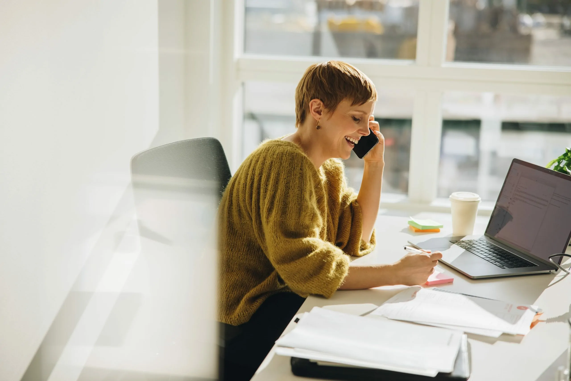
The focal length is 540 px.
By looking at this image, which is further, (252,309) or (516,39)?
(516,39)

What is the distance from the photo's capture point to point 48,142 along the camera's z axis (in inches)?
55.2

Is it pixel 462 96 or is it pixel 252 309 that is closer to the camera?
pixel 252 309

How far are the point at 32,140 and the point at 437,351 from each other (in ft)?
3.46

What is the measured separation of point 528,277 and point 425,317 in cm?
45

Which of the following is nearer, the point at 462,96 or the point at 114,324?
the point at 114,324

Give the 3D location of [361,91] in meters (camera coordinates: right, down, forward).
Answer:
(0.20, -0.26, 1.43)

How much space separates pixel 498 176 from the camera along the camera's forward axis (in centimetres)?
255

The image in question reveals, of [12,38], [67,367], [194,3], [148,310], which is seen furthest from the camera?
[194,3]

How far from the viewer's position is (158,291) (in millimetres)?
2068

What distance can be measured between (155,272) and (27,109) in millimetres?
907

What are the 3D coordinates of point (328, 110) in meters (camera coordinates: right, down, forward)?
(0.11, -0.21, 1.44)

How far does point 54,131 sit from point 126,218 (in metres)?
0.49

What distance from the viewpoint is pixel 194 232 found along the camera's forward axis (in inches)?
83.9

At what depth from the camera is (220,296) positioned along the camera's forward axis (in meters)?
1.36

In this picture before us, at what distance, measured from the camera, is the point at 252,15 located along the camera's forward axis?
2643 mm

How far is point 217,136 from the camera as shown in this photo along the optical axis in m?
2.60

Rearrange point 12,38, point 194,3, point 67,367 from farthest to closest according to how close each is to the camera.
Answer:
1. point 194,3
2. point 67,367
3. point 12,38

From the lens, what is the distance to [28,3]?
4.31 ft

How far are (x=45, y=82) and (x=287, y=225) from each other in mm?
724

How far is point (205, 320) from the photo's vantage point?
1801 millimetres

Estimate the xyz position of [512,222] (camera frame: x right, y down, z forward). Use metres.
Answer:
(0.66, 0.09, 1.59)

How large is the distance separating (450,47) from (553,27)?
0.44m
